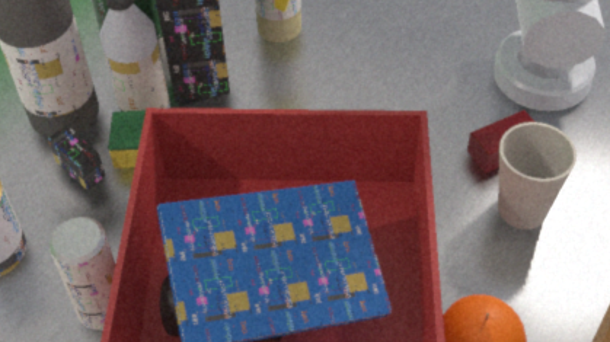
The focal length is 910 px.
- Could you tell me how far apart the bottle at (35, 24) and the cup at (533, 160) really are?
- ~0.561 metres
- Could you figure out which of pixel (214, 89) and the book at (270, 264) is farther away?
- pixel (214, 89)
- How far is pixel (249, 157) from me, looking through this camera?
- ~1.031 metres
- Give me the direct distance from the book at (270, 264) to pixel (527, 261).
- ~0.301 metres
